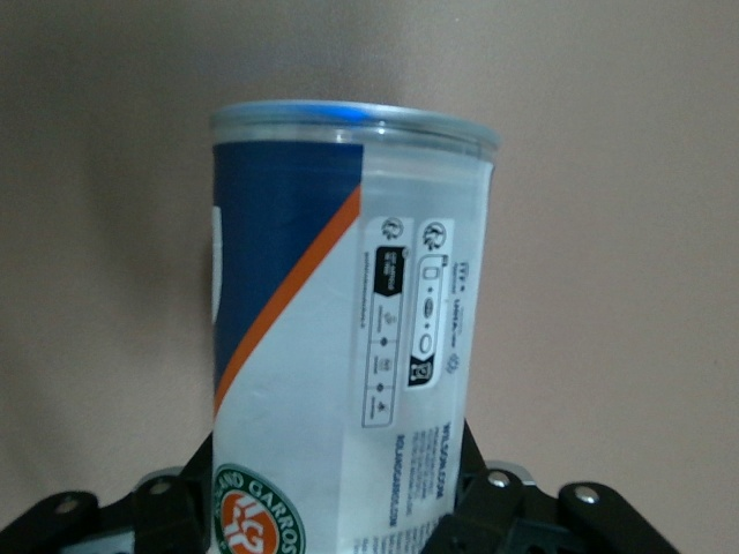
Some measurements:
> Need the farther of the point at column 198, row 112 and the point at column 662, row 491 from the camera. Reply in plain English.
The point at column 662, row 491 is further away.
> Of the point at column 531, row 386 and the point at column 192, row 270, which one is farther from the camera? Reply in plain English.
Looks like the point at column 531, row 386.
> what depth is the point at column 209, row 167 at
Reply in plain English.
Roughly 7.3 inches.
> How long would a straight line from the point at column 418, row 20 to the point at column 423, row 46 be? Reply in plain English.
Roughly 0.4 inches.
